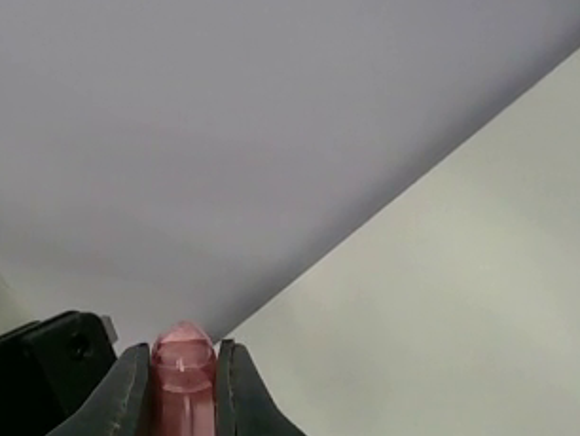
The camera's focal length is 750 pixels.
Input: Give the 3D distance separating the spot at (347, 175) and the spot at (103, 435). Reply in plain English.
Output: A straight line from the spot at (347, 175) to the spot at (103, 435) would be 72.3 centimeters long.
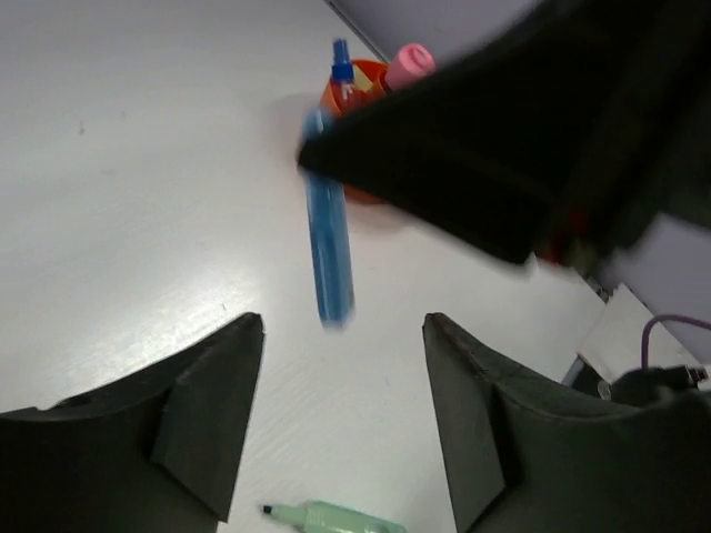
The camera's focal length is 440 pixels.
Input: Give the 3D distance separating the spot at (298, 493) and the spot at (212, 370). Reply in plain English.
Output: A straight line from the spot at (298, 493) to the spot at (212, 370) would be 27.3 centimeters long.
